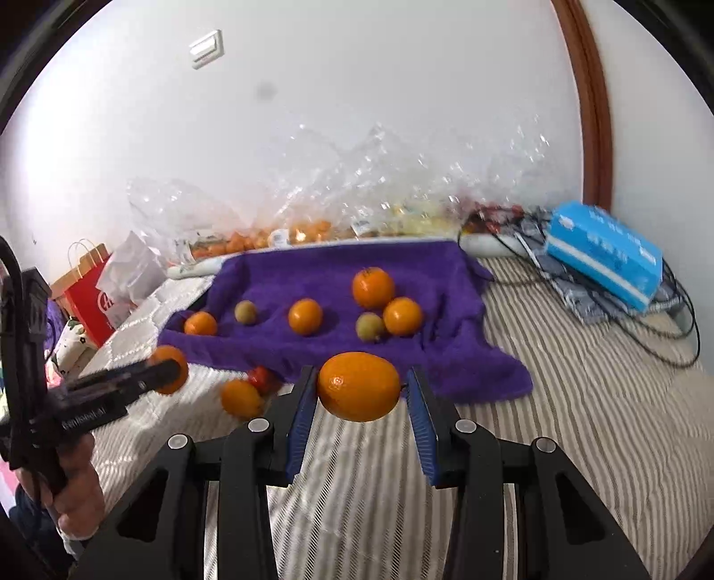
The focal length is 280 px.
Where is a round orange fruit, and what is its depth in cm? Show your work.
Location: (373, 287)
Endpoints: (352, 291), (394, 285)
Span in pixels = √((394 − 352)² + (291 − 285)²) = 42 px
Physical span ≈ 4.4 cm
Depth = focal length × physical span ÷ span in pixels = 280 × 4.4 ÷ 42 = 29.3 cm
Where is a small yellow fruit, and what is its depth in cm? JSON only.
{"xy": [246, 312], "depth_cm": 29.6}
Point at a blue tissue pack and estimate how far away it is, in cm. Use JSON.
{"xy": [586, 238], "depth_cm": 22.4}
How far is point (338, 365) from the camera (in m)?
0.113
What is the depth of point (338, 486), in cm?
14.6
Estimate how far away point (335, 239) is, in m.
0.429
